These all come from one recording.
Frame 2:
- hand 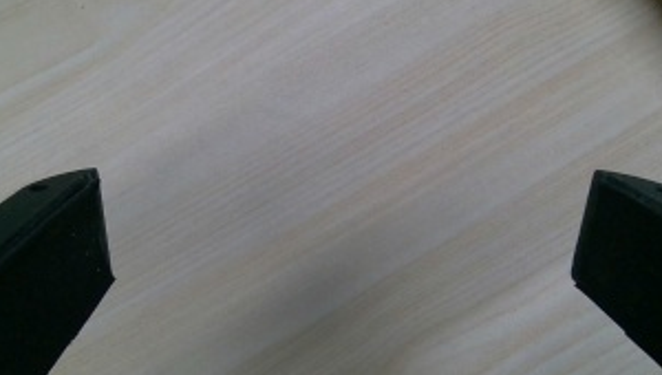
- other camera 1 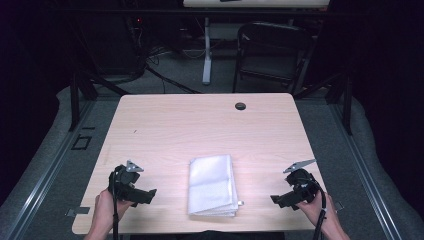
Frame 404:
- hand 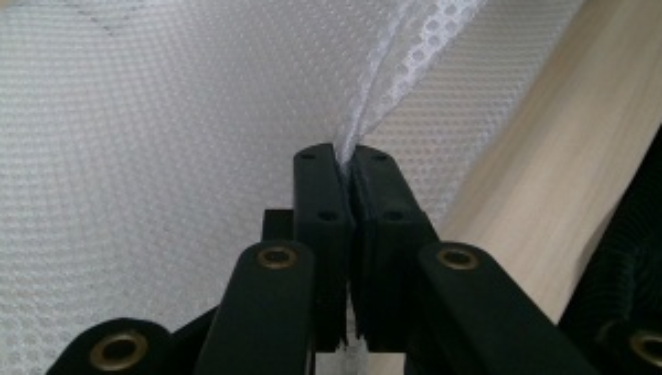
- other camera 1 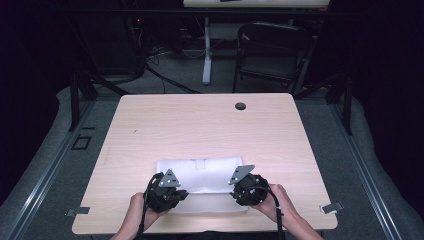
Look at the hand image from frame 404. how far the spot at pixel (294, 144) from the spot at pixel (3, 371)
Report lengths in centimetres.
10.9 cm or so.
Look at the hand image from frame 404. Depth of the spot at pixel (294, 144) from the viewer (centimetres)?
Roughly 16.0 cm.
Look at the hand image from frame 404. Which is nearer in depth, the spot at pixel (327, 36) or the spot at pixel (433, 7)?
Should be the spot at pixel (433, 7).
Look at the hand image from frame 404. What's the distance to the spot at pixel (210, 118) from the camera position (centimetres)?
That's 18.0 cm.
